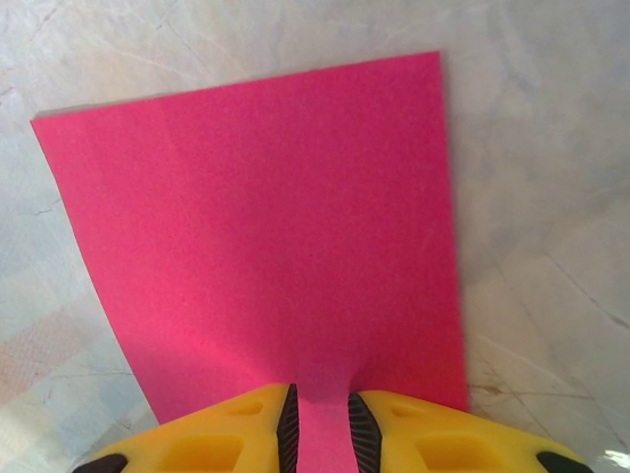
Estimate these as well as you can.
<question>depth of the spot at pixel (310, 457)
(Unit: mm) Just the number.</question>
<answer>107</answer>
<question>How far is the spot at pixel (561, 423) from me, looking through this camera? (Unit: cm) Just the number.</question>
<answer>7</answer>
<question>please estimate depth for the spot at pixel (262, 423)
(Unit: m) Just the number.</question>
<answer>0.07</answer>
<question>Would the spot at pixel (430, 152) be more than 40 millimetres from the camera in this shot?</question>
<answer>yes</answer>
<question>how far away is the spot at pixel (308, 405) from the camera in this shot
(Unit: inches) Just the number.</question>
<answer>4</answer>
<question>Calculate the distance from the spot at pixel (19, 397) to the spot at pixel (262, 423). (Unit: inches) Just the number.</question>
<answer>7</answer>
